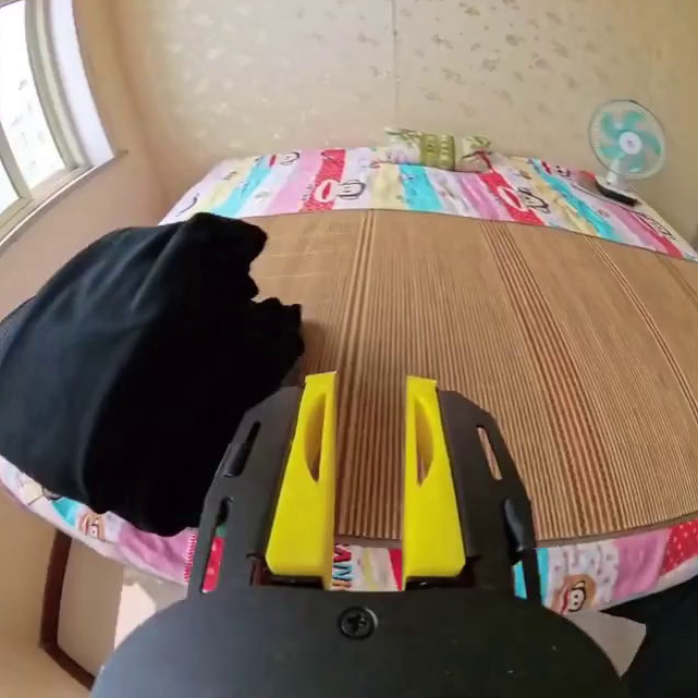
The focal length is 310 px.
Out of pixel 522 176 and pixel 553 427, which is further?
pixel 522 176

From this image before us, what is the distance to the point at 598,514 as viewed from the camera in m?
0.297

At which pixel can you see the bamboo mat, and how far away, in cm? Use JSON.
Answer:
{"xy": [518, 364], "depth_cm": 49.2}

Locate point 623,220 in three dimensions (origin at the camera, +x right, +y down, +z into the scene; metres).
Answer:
(1.142, -0.592, 0.922)

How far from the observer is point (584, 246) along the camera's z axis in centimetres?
76.6

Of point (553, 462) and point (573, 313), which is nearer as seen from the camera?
point (553, 462)

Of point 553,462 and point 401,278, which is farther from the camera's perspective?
point 401,278

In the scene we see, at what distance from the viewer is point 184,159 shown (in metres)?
1.572

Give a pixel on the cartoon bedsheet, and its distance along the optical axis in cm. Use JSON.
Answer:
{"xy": [412, 184], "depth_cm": 110.3}

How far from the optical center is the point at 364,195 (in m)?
1.025

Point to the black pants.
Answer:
(133, 369)

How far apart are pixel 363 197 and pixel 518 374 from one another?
820 mm

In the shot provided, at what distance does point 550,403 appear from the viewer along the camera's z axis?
0.432 m

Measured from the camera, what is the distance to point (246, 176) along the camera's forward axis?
1.330 meters

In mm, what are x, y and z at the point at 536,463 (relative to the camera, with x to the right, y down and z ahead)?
(270, 160, 370)

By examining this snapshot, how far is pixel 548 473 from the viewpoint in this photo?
356 millimetres

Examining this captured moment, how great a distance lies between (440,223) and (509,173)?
760 mm

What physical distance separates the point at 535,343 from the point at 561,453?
0.229m

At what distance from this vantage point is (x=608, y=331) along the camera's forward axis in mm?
525

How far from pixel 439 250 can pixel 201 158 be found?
5.478ft
